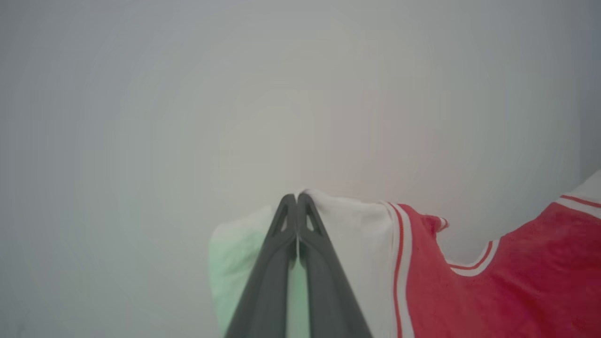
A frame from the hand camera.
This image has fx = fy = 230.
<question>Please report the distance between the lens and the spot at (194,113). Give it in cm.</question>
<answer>About 23.0 cm</answer>
